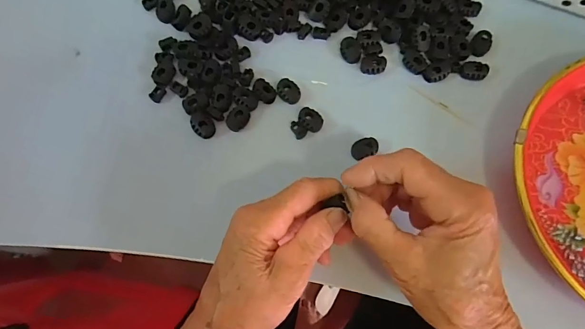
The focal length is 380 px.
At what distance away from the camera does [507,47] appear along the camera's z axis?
32.6 centimetres

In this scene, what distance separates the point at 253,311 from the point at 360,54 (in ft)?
0.74

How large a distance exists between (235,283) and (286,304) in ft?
0.11

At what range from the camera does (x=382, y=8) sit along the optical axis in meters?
0.34

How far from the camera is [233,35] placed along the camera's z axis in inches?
13.11

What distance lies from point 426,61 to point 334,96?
3.33 inches

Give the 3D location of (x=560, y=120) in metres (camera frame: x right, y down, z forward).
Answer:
(0.219, -0.036, 0.310)

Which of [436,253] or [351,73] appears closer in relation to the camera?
[436,253]

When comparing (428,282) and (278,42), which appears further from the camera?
(278,42)

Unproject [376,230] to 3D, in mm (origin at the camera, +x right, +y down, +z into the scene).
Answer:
(49, 38, 220)

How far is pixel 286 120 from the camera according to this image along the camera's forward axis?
1.041 feet

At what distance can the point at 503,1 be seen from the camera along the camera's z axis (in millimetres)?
339

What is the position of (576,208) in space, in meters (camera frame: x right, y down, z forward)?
(0.216, 0.034, 0.289)

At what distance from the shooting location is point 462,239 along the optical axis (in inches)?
8.08

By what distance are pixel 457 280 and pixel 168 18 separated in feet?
1.00

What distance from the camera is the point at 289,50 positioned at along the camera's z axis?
334 millimetres

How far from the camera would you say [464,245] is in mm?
204

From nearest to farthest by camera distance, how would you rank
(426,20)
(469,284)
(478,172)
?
(469,284)
(478,172)
(426,20)

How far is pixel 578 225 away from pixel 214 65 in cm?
31.2

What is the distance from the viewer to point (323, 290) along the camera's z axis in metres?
0.93

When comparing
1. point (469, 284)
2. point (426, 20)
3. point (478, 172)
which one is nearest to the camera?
point (469, 284)

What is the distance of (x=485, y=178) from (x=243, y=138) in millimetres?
195

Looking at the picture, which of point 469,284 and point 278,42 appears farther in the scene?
point 278,42
